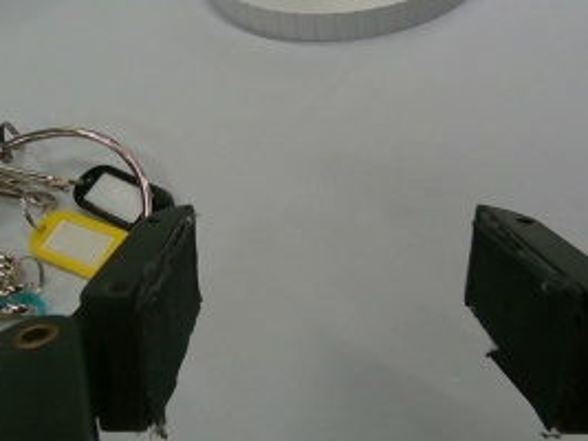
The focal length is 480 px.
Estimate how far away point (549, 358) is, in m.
0.074
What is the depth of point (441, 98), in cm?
20.9
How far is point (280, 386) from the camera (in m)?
0.148
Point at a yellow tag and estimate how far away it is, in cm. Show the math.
Pixel: (73, 241)
Opposite edges: (66, 268), (86, 217)
Size in the image = √((86 − 66)² + (268 − 217)²) = 55 px
Physical size ≈ 2.2 cm
Depth = focal length × physical size / size in the image = 480 × 2.2 / 55 = 19.2 cm
